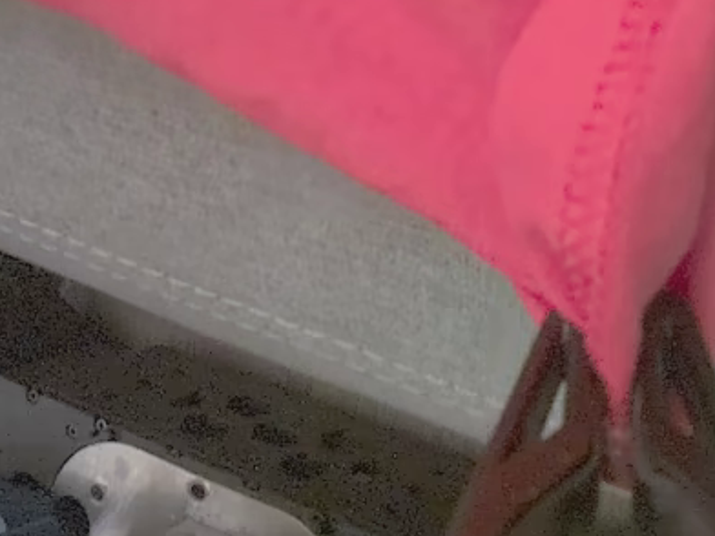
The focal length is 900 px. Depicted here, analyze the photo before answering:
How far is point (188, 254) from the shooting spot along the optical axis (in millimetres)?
196

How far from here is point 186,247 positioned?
19.6 cm

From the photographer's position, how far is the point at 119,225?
20.4cm

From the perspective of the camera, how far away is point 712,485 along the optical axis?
0.072m

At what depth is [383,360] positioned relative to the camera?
178 mm

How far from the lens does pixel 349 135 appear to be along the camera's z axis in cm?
14.0

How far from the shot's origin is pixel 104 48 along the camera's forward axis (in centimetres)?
18.4

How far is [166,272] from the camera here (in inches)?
7.96

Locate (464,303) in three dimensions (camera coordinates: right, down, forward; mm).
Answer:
(19, 6, 161)

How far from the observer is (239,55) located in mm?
144
